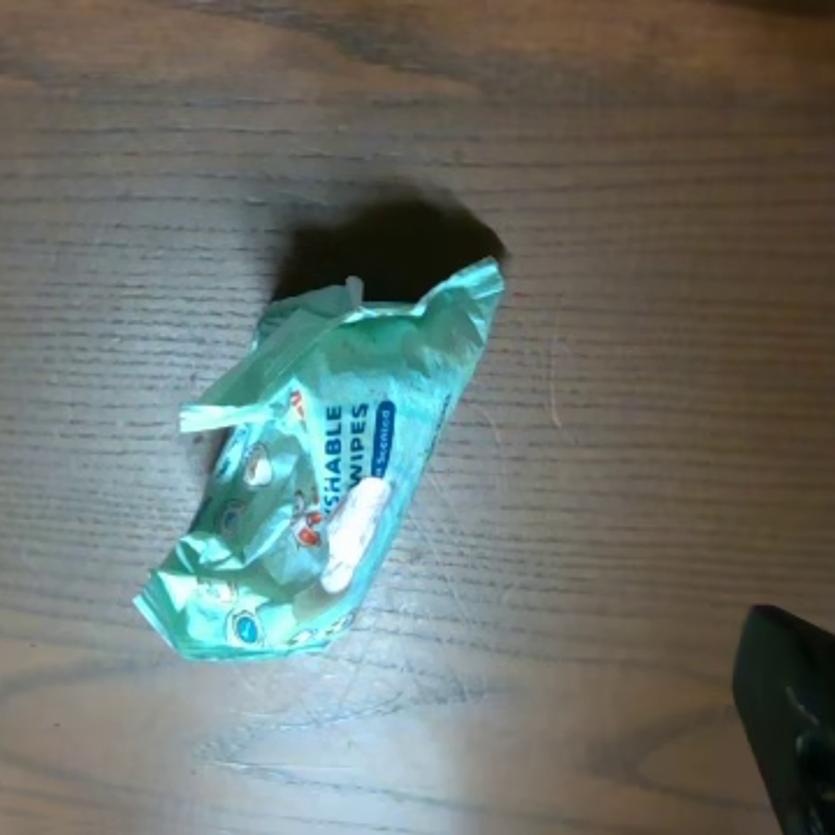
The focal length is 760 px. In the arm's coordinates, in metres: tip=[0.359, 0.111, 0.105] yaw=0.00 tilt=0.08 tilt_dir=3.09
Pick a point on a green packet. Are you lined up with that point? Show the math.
Green packet: at (342, 393)
Going straight down, the gripper lands at: (360, 444)
Gap right in the image ~ -0.004 m
Gap up in the image ~ 0.011 m
Image right, in the arm's axes = (cos(yaw), sin(yaw)) = (cos(0.00), sin(0.00)) = (1.000, 0.000)
Image up, in the arm's axes = (-sin(yaw), cos(yaw)) = (0.000, 1.000)
Move = gap right * image right + gap up * image up = -0.004 * (1.000, 0.000) + 0.011 * (0.000, 1.000) = (-0.004, 0.011) m
Goal = tip + move = (0.359, 0.111) + (-0.004, 0.011) = (0.355, 0.122) m
Length of the move = sqrt((-0.004)**2 + 0.011**2) = 0.012 m
Lined up (within 0.02 m)? 0.012 < 0.02, so yes
